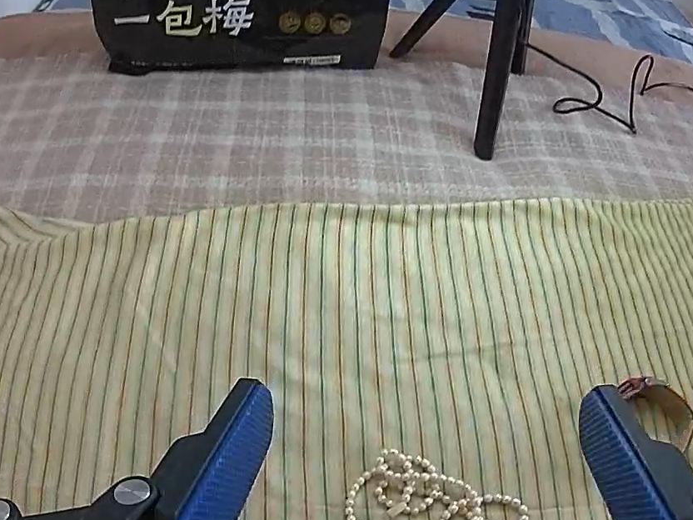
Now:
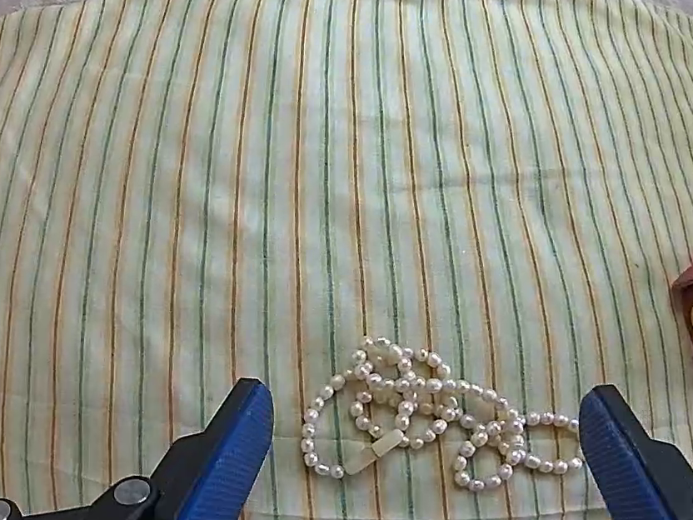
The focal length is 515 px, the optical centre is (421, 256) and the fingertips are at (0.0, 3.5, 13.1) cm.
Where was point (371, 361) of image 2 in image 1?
[387, 463]
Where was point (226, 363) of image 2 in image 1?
[298, 463]
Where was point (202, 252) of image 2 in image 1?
[283, 400]
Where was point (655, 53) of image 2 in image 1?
[589, 242]
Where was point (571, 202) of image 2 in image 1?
[516, 363]
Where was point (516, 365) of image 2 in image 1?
[476, 466]
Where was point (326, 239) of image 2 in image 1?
[358, 392]
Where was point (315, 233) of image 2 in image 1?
[352, 389]
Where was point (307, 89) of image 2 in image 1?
[343, 295]
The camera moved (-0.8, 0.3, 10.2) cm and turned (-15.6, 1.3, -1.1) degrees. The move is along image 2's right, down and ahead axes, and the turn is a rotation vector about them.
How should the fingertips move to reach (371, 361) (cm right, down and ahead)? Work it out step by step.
In image 1: (387, 463)
Lens distortion: too large to triangulate
Estimated depth ≈ 14.1 cm
Right of the camera = (x - centre x) × depth / focal length = (371 - 421) × 14.1 / 515 = -1.4 cm
Down from the camera = (y - centre y) × depth / focal length = (361 - 256) × 14.1 / 515 = 2.9 cm
Offset = (right, down, depth) - fingertips = (-1.4, 2.9, 14.1) - (0.0, 3.5, 13.1) = (-1.4, -0.6, 1.0) cm
Is that point where the fingertips would close? maybe
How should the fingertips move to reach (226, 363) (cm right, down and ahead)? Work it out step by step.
In image 1: (298, 463)
Lens distortion: significant, but it mostly cancels in the depth
Without the rotation = (298, 463) rotated by (15.6, -1.3, 1.1) degrees = (292, 311)
Disparity in x = 292 - 226 = 66 px
Pixels from centre = 292 - 421 = -129 px
Depth = (focal length × move right - pixels from centre × move ahead) / disparity = (515 × (-0.8) - (-129) × 10.2) / 66 = (-412 - (-1315.8)) / 66 = 903.8 / 66 = 13.7 cm
Right of the camera ≈ -5.6 cm
Down from the camera ≈ 3.1 cm
Offset = (right, down, depth) - fingertips = (-5.6, 3.1, 13.7) - (0.0, 3.5, 13.1) = (-5.6, -0.4, 0.6) cm
Is that point where the fingertips would close? no
